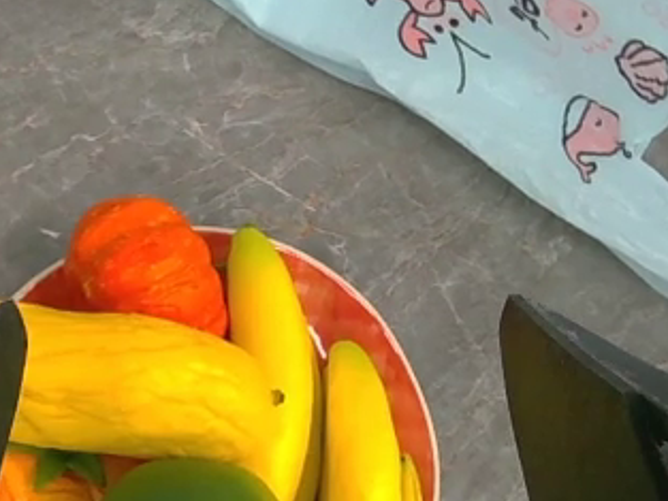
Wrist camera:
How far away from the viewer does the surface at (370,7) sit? 47.4 cm
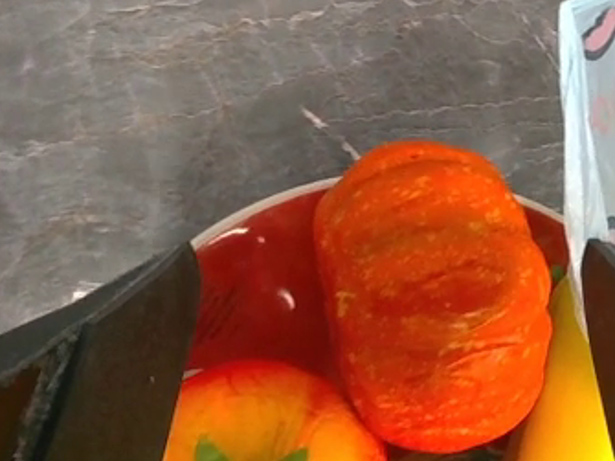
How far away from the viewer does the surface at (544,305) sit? 16.7 cm
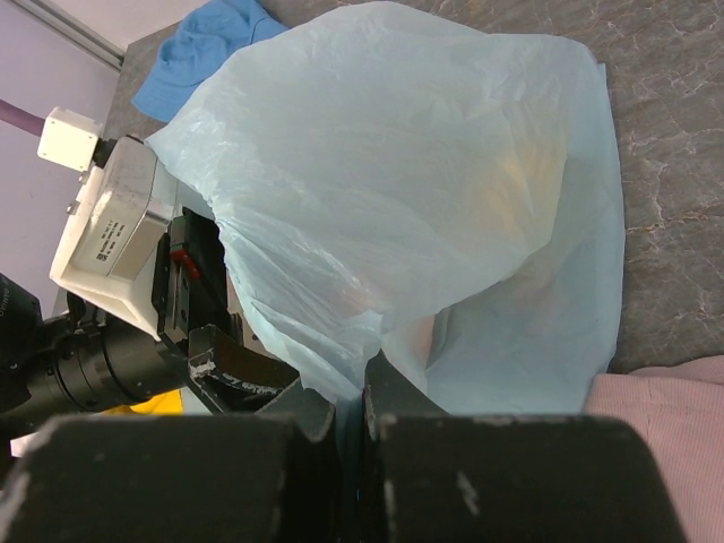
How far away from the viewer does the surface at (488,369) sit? 30.2 cm
